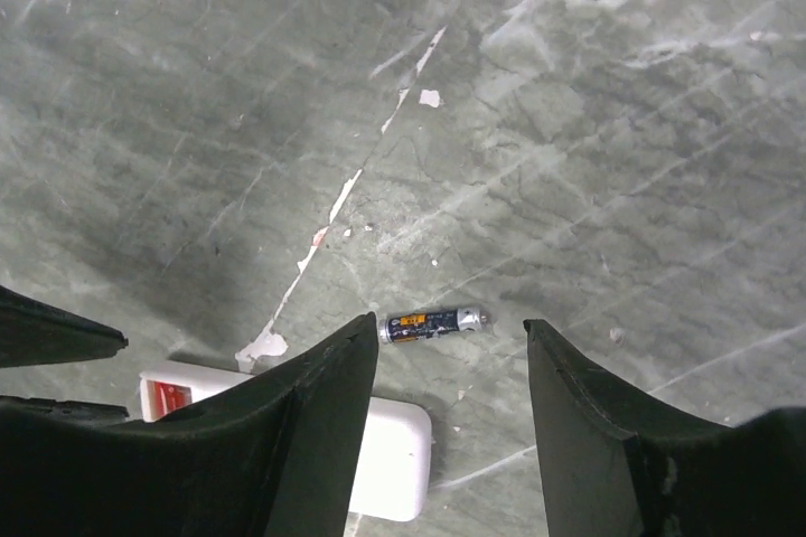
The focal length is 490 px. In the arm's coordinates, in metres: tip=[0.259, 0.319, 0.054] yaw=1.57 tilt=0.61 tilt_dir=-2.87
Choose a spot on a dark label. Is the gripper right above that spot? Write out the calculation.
Dark label: at (412, 327)
Spot straight below the gripper: (474, 284)
Gap right in the picture ≈ -0.022 m
Gap up in the picture ≈ -0.016 m
Picture right, in the arm's axes = (cos(yaw), sin(yaw)) = (cos(1.57), sin(1.57)) = (0.001, 1.000)
Picture up, in the arm's axes = (-sin(yaw), cos(yaw)) = (-1.000, 0.001)
Move = gap right × picture right + gap up × picture up = -0.022 × (0.001, 1.000) + (-0.016) × (-1.000, 0.001) = (0.016, -0.022) m
New position = tip + move = (0.259, 0.319) + (0.016, -0.022) = (0.275, 0.297) m
Length of the move = √(0.016² + (-0.022)²) = 0.027 m
Lined up (within 0.02 m)? 0.027 ≥ 0.02, so no
